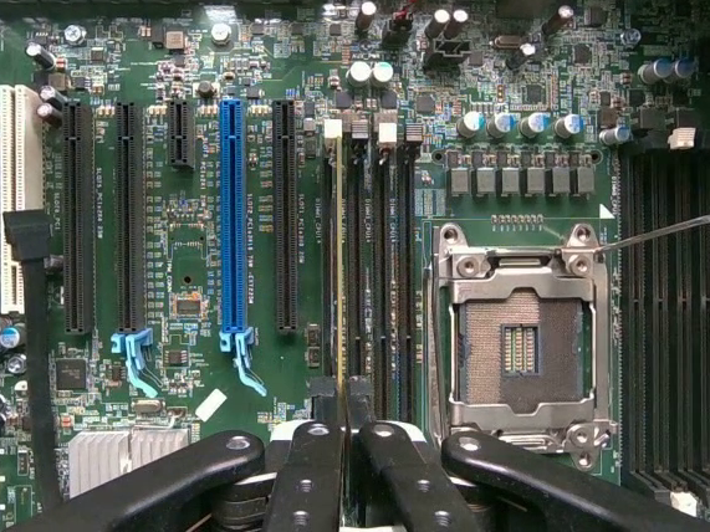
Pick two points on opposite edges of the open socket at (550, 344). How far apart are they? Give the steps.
Real span ≈ 6.9 cm
Edge pixels: (449, 351), (609, 341)
Span in pixels = √((609 − 449)² + (351 − 341)²) = 160 px
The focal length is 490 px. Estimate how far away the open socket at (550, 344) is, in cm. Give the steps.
Distance from the camera = focal length × real span ÷ span in pixels = 490 × 6.9 ÷ 160 = 21.1 cm
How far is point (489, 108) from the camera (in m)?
0.204
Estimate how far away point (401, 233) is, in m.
0.201
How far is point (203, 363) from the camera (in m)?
0.200
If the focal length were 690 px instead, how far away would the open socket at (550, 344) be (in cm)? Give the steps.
Distance from the camera = focal length × real span ÷ span in pixels = 690 × 6.9 ÷ 160 = 29.8 cm
